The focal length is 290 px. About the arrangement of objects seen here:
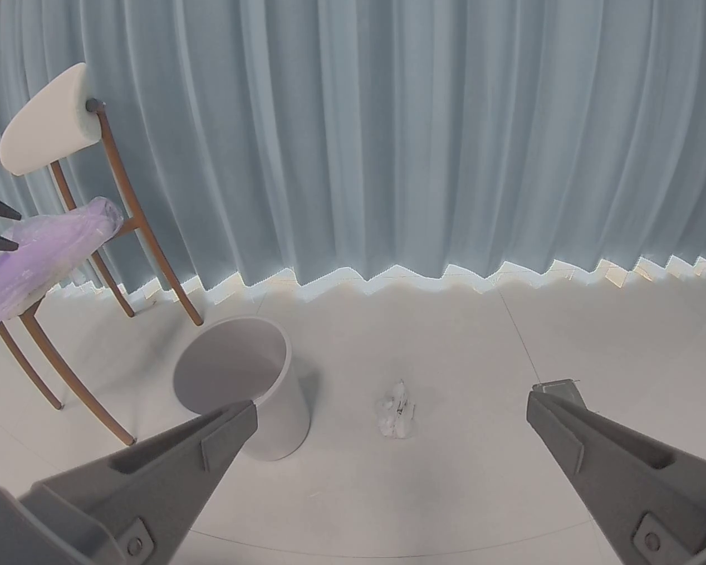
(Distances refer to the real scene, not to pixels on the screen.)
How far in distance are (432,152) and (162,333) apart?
96.7cm

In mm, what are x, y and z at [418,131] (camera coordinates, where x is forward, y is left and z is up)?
(649, -156, 377)

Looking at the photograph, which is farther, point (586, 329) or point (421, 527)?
point (586, 329)

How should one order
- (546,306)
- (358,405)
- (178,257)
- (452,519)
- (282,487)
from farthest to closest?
1. (178,257)
2. (546,306)
3. (358,405)
4. (282,487)
5. (452,519)

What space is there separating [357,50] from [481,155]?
0.40 m

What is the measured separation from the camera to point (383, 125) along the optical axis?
2.175 ft

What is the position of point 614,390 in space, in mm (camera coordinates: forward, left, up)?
(491, -609, -272)

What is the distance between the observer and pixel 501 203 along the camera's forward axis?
0.69m

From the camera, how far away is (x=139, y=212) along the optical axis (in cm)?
62.6

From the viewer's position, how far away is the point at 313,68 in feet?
1.99

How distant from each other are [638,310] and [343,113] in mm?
1078

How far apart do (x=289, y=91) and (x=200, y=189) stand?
15.90 inches

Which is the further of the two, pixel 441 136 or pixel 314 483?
pixel 441 136

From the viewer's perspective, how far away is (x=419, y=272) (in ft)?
2.94

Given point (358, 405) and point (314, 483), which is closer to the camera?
point (314, 483)

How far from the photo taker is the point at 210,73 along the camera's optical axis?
1.909 ft

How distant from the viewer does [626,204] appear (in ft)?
2.01

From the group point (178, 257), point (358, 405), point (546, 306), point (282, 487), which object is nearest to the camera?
point (282, 487)

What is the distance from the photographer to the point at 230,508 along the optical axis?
456 mm

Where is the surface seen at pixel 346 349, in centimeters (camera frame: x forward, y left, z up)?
(73.8, 2.0, -17.2)

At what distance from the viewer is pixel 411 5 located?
0.47 m

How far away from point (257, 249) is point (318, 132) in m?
0.41

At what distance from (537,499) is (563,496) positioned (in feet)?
0.17
